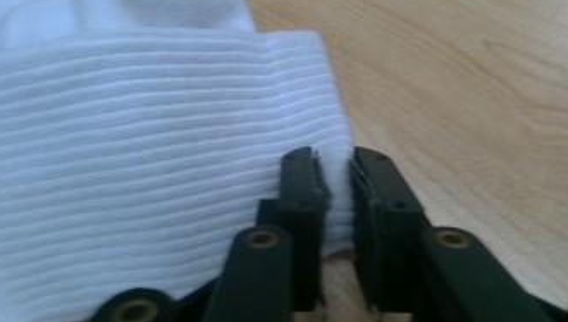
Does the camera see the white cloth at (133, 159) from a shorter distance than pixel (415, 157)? yep
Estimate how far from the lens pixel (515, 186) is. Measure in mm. 107 mm
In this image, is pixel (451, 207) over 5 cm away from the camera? yep
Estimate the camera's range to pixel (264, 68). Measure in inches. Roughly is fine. 4 in
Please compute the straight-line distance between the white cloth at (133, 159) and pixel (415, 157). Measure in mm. 80 mm
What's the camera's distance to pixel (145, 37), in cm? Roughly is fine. 9 cm
